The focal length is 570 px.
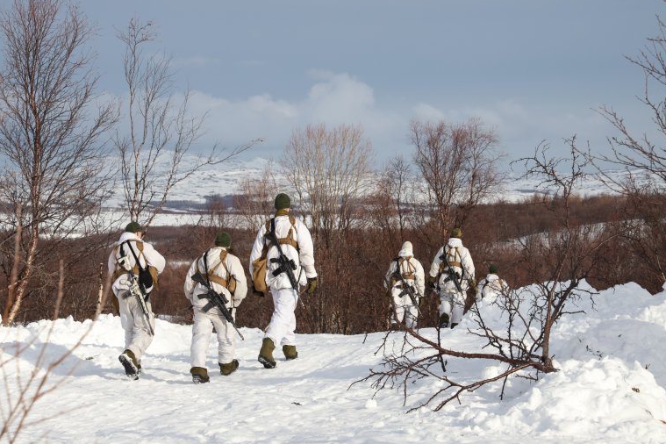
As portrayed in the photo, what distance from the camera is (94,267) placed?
50.2 ft

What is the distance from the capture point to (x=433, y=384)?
5329 mm

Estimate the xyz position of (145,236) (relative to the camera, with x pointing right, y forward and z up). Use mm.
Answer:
(-4549, 13810, -351)

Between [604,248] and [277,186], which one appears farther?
[277,186]

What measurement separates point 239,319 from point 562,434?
109ft

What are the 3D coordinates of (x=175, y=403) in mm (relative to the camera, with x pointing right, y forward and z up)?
(-1578, 5698, -1810)

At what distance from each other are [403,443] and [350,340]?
17.4 feet

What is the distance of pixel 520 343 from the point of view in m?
5.08

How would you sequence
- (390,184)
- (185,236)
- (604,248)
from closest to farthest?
(604,248) < (185,236) < (390,184)

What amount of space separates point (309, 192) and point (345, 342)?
32656 millimetres

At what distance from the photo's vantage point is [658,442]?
3.68 metres

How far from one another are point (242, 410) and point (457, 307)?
8474 millimetres

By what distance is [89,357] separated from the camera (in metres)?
8.10

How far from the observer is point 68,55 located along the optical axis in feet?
40.4

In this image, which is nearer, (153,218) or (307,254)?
(307,254)

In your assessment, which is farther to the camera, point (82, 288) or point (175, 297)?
point (175, 297)

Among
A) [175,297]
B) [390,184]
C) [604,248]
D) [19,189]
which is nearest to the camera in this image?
[604,248]

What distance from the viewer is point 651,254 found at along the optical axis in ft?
67.8

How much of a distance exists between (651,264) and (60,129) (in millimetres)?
18943

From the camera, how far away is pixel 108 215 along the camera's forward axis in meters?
14.7

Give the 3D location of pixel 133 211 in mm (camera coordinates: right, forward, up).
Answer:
(-4626, 13239, 255)

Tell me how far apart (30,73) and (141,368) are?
7.73m

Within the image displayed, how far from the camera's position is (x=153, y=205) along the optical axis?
42.6ft
